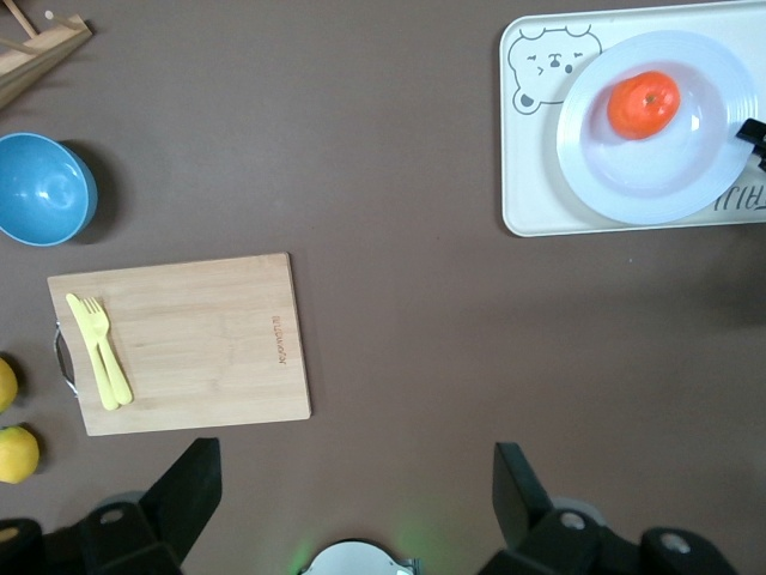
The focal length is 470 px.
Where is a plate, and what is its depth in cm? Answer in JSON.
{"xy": [706, 180], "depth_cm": 60.0}
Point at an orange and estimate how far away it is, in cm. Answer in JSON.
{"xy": [645, 103], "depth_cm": 53.0}
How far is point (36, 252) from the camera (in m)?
0.63
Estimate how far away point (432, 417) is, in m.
0.67
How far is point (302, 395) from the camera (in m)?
0.66
